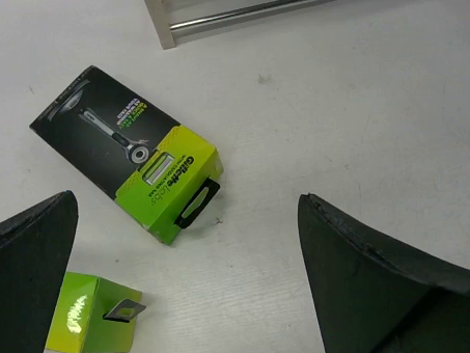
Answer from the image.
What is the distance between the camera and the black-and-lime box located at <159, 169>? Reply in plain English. Relative to the camera, the black-and-lime box located at <159, 169> sits at a depth of 37.8 centimetres.
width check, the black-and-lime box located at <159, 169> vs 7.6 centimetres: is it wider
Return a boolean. True
